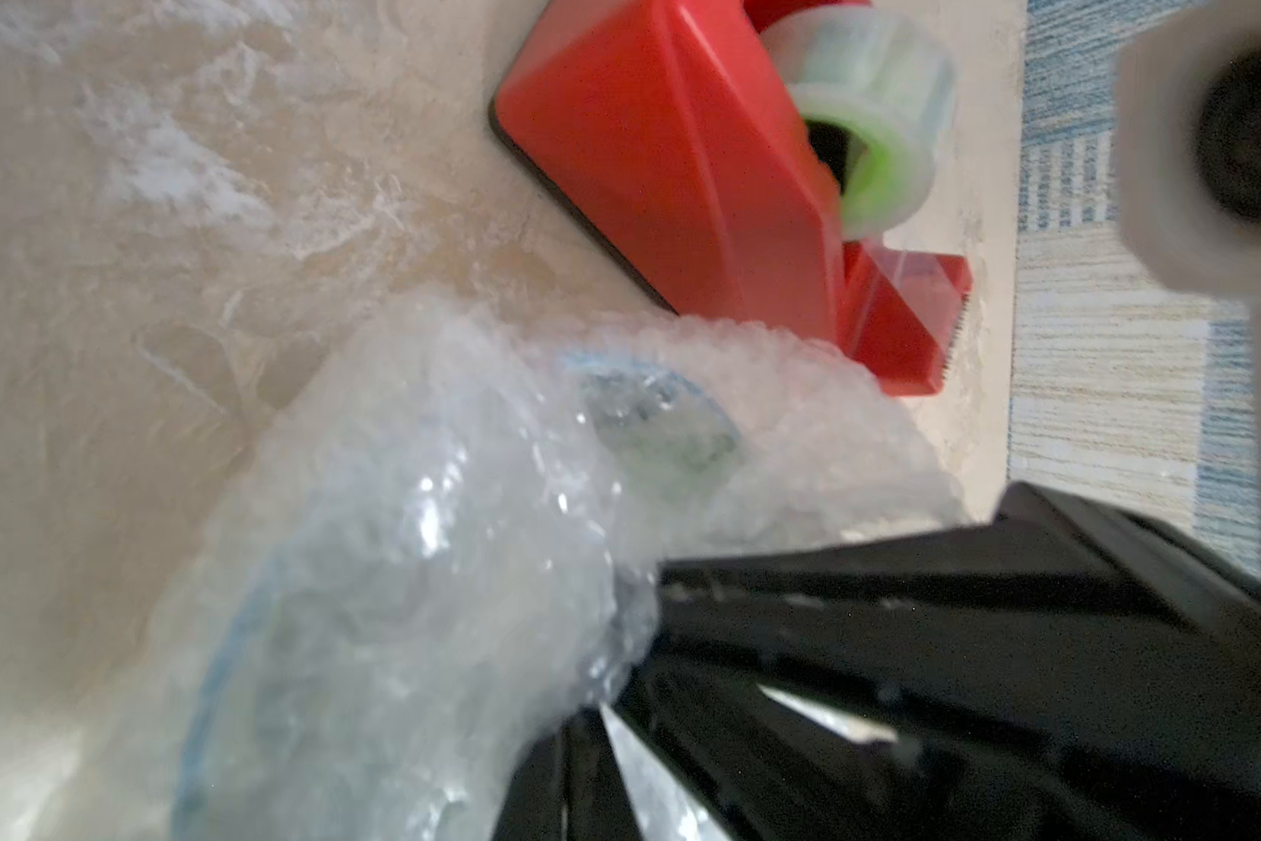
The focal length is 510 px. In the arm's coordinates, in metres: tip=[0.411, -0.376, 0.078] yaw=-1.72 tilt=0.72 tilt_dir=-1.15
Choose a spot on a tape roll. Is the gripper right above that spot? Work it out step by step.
Tape roll: at (868, 76)
Where the gripper would land: (576, 668)
Gap right in the image ≈ 0.060 m
Gap up in the image ≈ 0.106 m
Image right, in the arm's axes = (cos(yaw), sin(yaw)) = (cos(-1.72), sin(-1.72)) = (-0.149, -0.989)
Image up, in the arm's axes = (-sin(yaw), cos(yaw)) = (0.989, -0.149)
Move = gap right × image right + gap up × image up = 0.060 × (-0.149, -0.989) + 0.106 × (0.989, -0.149) = (0.096, -0.075) m
Goal = tip + move = (0.411, -0.376) + (0.096, -0.075) = (0.507, -0.451) m
Distance to move = √(0.096² + (-0.075)²) = 0.122 m
Lined up (within 0.02 m)? 0.122 ≥ 0.02, so no
